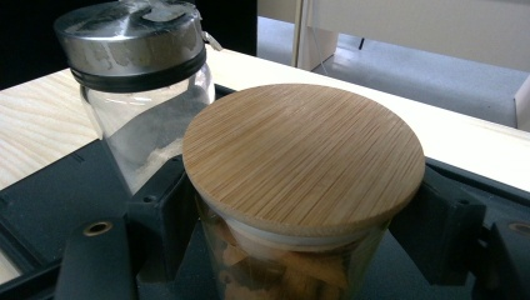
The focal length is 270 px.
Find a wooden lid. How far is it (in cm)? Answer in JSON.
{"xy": [304, 159], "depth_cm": 7.0}
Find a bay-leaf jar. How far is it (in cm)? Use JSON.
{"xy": [131, 40], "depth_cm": 9.1}
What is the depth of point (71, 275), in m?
0.049
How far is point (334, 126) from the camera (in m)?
0.081
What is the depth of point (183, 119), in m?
0.112
